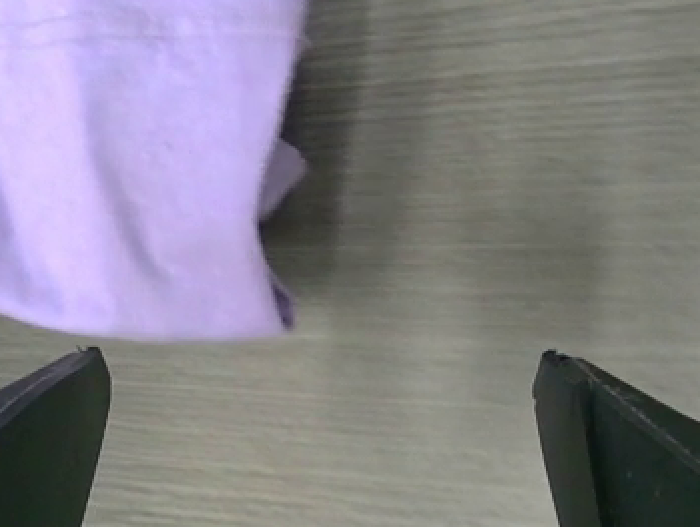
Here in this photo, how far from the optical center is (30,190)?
22.7 cm

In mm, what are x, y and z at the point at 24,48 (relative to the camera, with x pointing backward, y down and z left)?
(-221, -61, 93)

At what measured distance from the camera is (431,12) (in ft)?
0.79

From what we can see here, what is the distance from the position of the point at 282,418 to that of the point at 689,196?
14.8 cm

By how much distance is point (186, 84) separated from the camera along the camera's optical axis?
210 mm

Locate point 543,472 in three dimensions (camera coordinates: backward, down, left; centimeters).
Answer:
(-24.1, 6.5, -6.0)

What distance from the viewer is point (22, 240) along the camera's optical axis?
22.9 centimetres

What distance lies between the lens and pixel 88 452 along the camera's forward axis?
137mm

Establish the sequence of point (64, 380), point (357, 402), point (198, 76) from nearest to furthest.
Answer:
point (64, 380) < point (198, 76) < point (357, 402)

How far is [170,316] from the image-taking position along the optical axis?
22.4 cm

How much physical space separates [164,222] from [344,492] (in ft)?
0.37

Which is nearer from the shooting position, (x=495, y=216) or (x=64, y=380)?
(x=64, y=380)

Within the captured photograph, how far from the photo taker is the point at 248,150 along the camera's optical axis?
20.8 cm

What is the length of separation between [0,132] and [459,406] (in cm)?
16.3

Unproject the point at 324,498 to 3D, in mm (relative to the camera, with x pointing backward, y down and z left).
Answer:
(-267, 81, 9)

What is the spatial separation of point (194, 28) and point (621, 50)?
12.0cm

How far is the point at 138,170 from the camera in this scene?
216 mm

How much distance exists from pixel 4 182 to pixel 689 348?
20.6cm

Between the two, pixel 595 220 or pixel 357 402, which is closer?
pixel 595 220

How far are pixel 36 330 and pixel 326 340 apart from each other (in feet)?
0.40

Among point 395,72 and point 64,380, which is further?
point 395,72

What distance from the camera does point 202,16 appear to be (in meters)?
0.21

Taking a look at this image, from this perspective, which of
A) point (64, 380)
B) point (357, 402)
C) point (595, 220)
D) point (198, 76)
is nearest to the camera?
point (64, 380)
